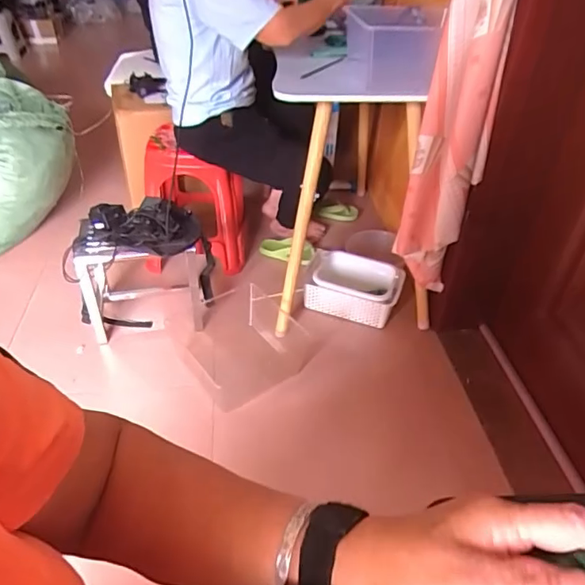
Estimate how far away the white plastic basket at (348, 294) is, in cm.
167.3
